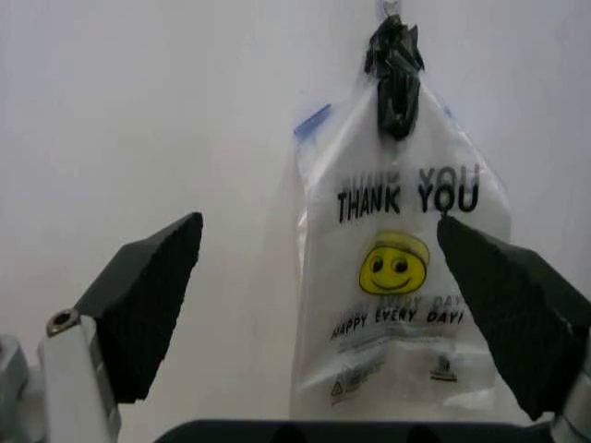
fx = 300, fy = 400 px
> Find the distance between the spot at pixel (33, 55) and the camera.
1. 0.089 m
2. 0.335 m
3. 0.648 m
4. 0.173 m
2. 0.335 m
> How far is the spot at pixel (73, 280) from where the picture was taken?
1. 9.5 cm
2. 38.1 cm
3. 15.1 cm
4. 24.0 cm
2. 38.1 cm
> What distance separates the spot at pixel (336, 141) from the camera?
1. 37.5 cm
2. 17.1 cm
1. 37.5 cm
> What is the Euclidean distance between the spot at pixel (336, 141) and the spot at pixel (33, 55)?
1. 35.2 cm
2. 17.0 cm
1. 35.2 cm
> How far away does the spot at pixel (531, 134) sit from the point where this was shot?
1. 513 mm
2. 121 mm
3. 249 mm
1. 513 mm
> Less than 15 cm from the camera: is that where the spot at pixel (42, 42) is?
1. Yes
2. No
2. No
